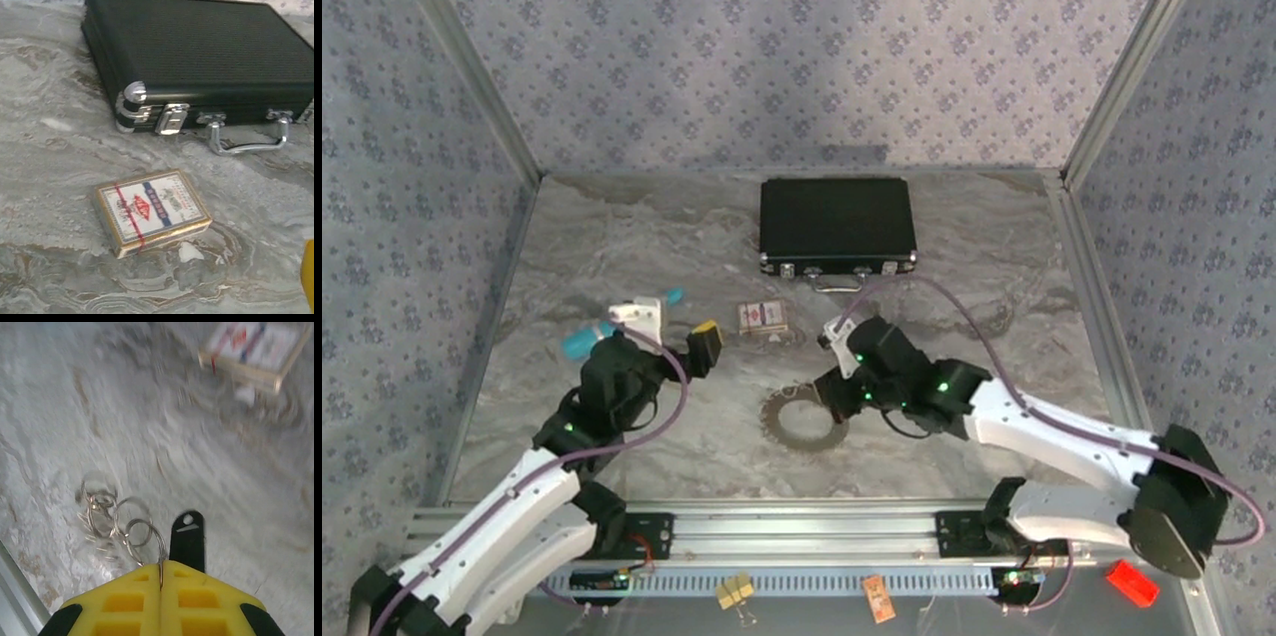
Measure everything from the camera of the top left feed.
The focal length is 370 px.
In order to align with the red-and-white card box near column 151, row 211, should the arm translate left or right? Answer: right
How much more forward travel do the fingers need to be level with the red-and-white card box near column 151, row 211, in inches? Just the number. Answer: 7.0
